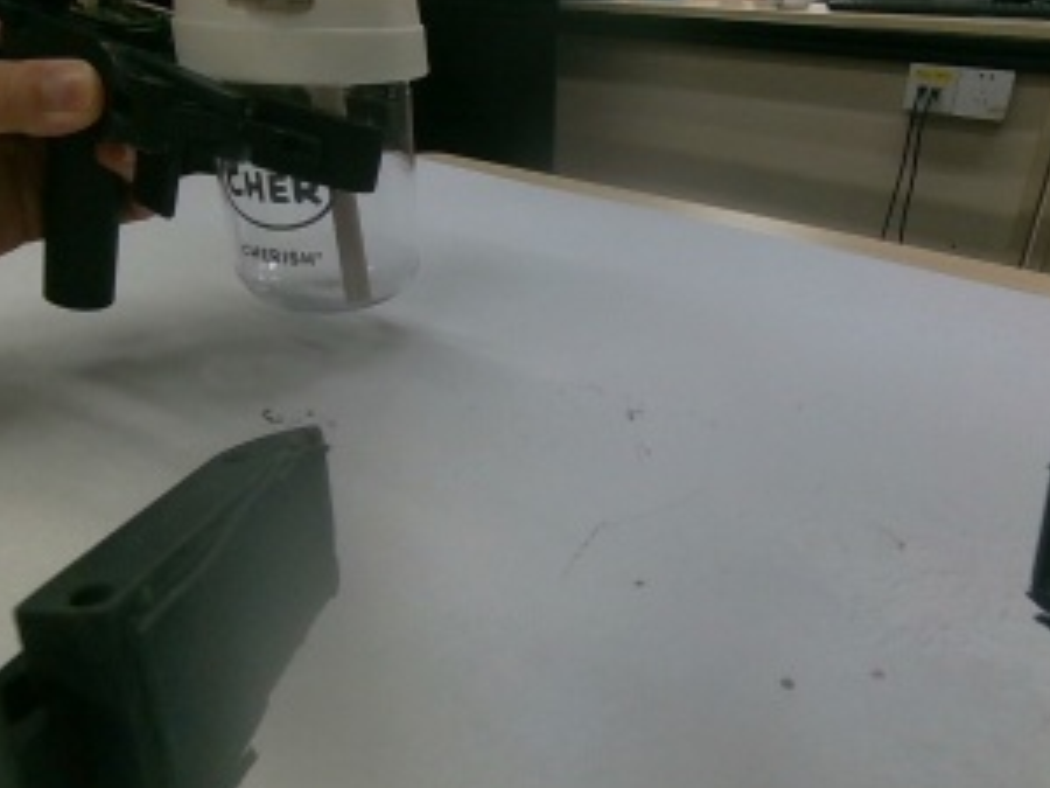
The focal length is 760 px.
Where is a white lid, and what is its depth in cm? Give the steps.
Position in the image: (257, 33)
Edge pixels: (176, 35), (421, 35)
Apparent span = 421 - 176 = 245 px
Real span ≈ 7.6 cm
Depth = focal length × real span / apparent span = 760 × 7.6 / 245 = 23.6 cm
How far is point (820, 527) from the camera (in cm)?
22.4
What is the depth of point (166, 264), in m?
0.409
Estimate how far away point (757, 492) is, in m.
0.239
